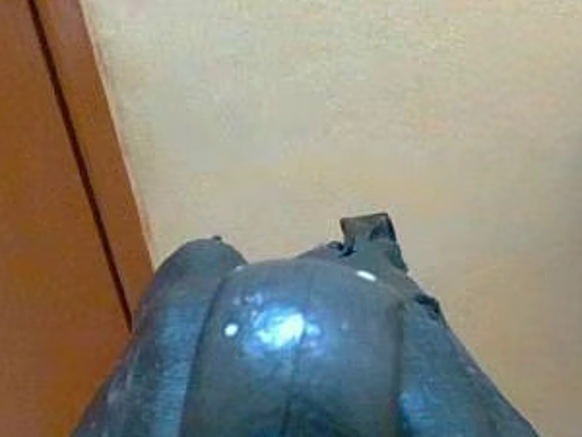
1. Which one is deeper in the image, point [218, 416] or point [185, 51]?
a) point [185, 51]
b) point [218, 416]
a) point [185, 51]
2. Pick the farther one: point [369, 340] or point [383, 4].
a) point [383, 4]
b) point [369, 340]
a) point [383, 4]
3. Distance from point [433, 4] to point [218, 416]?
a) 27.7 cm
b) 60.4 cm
b) 60.4 cm
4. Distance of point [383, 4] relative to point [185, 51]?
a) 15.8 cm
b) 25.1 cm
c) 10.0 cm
a) 15.8 cm
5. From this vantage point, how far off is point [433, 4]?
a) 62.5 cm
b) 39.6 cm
a) 62.5 cm
